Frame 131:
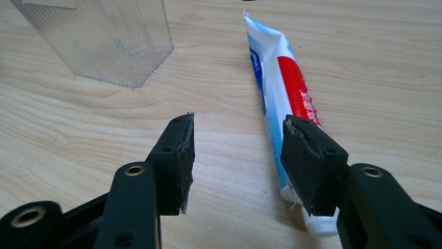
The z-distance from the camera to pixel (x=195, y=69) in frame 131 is 250 mm.
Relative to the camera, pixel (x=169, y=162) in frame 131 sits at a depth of 73 mm.
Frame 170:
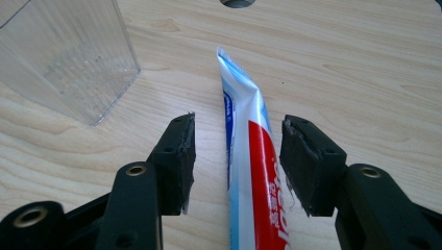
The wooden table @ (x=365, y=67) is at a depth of 236 mm.
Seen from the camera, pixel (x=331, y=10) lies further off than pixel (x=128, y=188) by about 224 mm.
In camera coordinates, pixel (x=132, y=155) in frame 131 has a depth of 187 mm.
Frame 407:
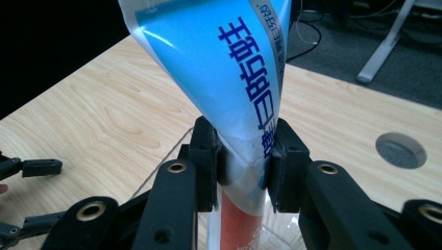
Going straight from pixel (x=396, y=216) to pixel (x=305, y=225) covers 25 mm.
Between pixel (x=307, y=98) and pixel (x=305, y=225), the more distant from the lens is pixel (x=307, y=98).
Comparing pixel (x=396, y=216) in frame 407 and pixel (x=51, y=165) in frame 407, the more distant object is pixel (x=51, y=165) in frame 407.
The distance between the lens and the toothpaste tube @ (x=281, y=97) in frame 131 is 163 mm.
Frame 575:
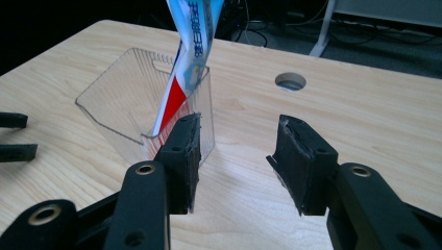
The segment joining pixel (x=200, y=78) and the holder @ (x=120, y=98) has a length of 116 mm.
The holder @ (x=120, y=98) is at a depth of 264 mm.
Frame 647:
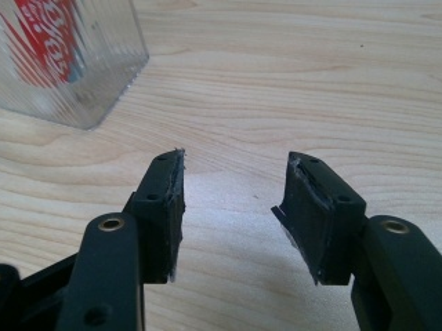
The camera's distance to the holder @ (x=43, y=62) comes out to 149 mm.
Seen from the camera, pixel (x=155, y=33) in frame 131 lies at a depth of 237 mm.
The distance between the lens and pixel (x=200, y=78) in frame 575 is 205 mm.
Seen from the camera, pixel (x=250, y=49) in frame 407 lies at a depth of 63 mm.
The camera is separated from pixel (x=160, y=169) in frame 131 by 74 mm.
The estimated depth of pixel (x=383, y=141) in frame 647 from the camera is 159 mm.
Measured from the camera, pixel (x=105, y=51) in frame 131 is 207 mm away.
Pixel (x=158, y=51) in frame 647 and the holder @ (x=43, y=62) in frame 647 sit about 97 mm from each other.
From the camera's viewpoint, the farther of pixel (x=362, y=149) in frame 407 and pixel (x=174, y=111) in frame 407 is pixel (x=174, y=111) in frame 407.
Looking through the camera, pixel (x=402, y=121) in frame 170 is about 202 mm away.
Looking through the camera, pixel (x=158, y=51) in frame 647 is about 229 mm away.
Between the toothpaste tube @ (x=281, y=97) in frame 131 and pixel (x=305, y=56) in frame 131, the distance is 109 mm.
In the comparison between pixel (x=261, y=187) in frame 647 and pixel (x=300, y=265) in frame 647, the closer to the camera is pixel (x=300, y=265) in frame 647.
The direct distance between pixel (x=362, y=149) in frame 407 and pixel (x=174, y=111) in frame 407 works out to 257 mm.
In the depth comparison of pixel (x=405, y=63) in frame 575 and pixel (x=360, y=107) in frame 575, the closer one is pixel (x=360, y=107) in frame 575.
